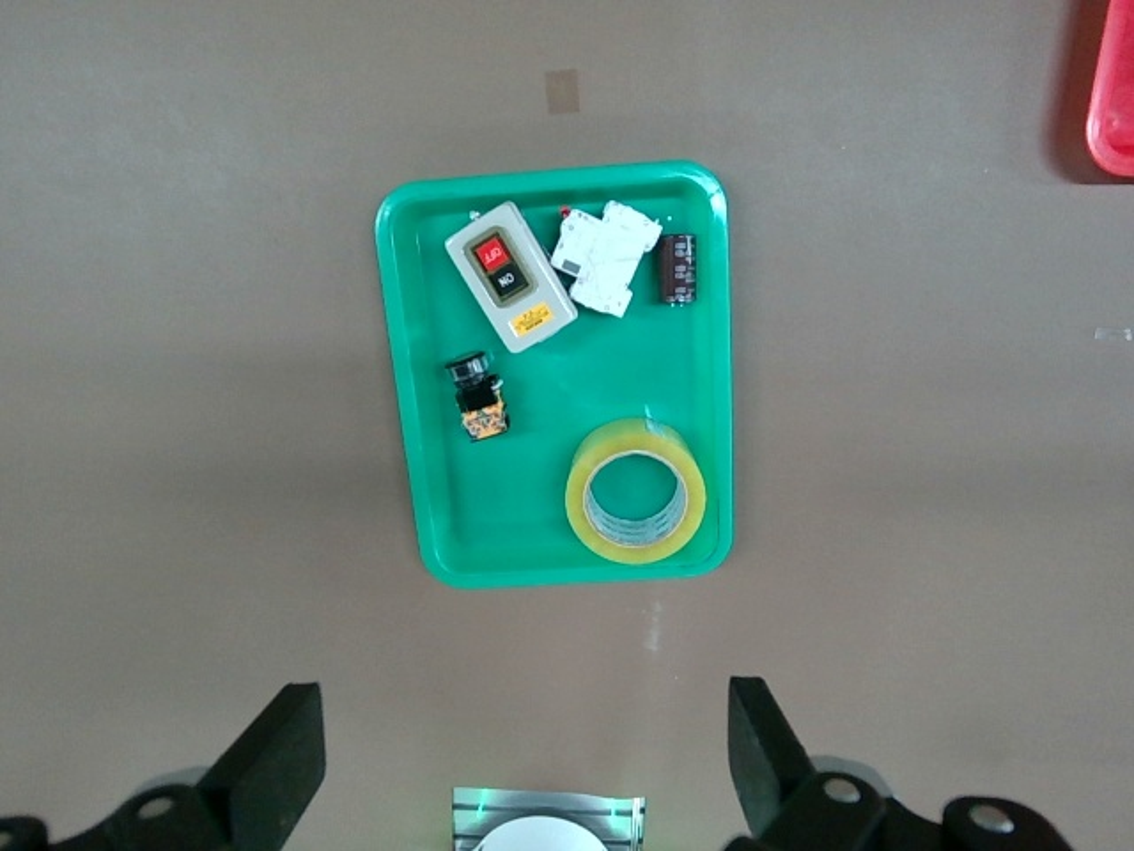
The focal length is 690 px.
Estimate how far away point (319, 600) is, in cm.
63.0
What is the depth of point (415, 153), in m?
0.522
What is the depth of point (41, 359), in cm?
57.5
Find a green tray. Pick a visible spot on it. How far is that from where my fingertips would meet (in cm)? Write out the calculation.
Where the fingertips would meet: pixel (529, 693), depth ≈ 16.4 cm
Green tray: pixel (534, 513), depth ≈ 60.0 cm
Forward = object depth - fingertip depth = 60.0 - 16.4 = 43.6 cm
Right of the fingertips ≈ -2.3 cm
Down from the fingertips ≈ 0.7 cm
Total distance = √(forward² + right² + down²) = √(43.6² + (-2.3)² + 0.7²) = 43.7 cm
